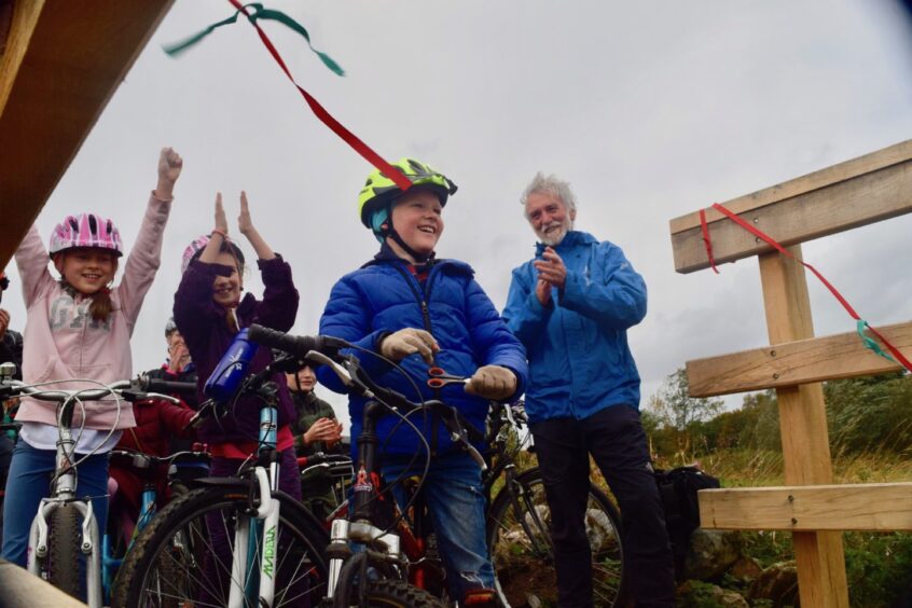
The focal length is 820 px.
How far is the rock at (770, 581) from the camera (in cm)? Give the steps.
Edge pixels: (748, 590), (798, 590)
True size ≈ 30.3 cm
Apparent size = 798 − 748 = 50 px
Depth = focal length × true size ÷ apparent size = 820 × 30.3 ÷ 50 = 496.9 cm
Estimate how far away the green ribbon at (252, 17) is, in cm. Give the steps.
Edge pixels: (162, 49), (344, 70)
True size ≈ 32.6 cm
Apparent size = √((344 − 162)² + (70 − 49)²) = 183 px
Depth = focal length × true size ÷ apparent size = 820 × 32.6 ÷ 183 = 146.1 cm
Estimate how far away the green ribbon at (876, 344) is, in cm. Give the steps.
Edge pixels: (860, 319), (892, 361)
True size ≈ 23.9 cm
Apparent size = √((892 − 860)² + (361 − 319)²) = 53 px
Depth = focal length × true size ÷ apparent size = 820 × 23.9 ÷ 53 = 369.8 cm
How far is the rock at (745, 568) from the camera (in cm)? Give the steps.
Edge pixels: (756, 559), (736, 580)
True size ≈ 19.0 cm
Apparent size = √((756 − 736)² + (580 − 559)²) = 29 px
Depth = focal length × true size ÷ apparent size = 820 × 19.0 ÷ 29 = 537.2 cm
